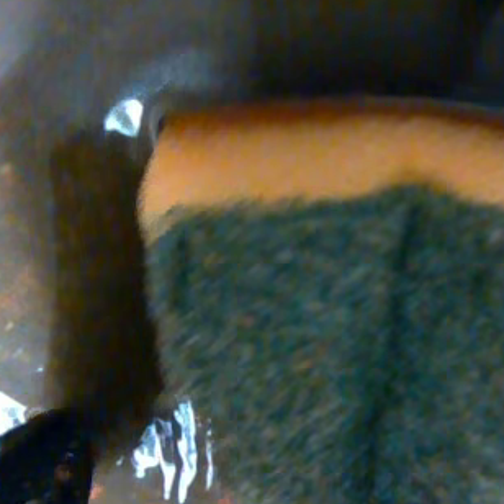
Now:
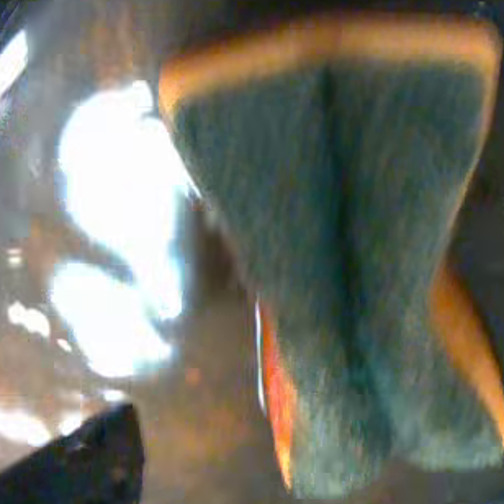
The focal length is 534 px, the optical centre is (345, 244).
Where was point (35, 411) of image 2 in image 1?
out of view
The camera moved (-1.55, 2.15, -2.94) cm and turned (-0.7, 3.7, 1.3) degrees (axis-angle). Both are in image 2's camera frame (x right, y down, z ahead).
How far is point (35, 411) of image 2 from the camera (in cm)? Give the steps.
Same point in image 1: out of view, so can't triangulate
Depth by eye ~ 13.1 cm
